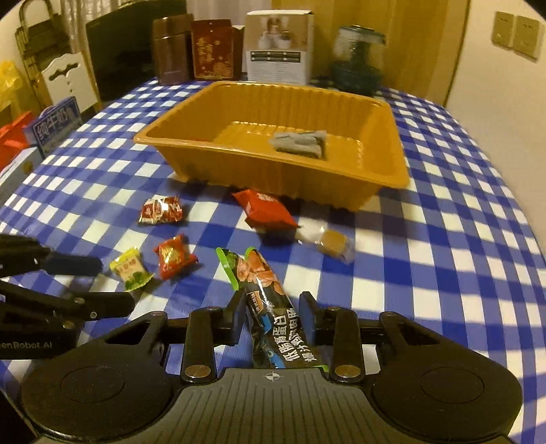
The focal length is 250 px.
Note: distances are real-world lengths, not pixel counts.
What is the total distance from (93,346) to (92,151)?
0.410m

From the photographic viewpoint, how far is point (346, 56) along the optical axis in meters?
0.428

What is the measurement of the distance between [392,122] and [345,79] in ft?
0.987

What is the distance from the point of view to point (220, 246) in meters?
0.218

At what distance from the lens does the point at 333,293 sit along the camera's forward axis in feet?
0.619

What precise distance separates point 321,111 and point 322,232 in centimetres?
20.8

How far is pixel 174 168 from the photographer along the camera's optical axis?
27.0 cm

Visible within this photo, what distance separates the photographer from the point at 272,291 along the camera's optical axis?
13.6 centimetres

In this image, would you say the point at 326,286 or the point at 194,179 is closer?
the point at 326,286

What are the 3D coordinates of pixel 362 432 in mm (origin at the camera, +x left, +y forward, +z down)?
(-18, 37, 39)

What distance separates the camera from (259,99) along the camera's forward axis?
0.349 m

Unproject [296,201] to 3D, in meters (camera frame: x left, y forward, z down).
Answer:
(-0.024, 0.255, -0.035)

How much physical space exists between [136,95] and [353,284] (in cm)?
64.5

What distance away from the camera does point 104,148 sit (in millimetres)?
337

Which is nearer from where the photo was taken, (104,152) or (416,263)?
(416,263)

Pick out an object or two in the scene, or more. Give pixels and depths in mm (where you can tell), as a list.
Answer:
- grey packet (300, 142): 193 mm
- white box (278, 48): 427 mm
- long black-and-green sausage packet (270, 297): 133 mm
- glass jar (357, 58)
- blue milk carton (58, 120)

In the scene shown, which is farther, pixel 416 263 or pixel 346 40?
pixel 346 40

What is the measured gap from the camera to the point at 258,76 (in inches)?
19.20
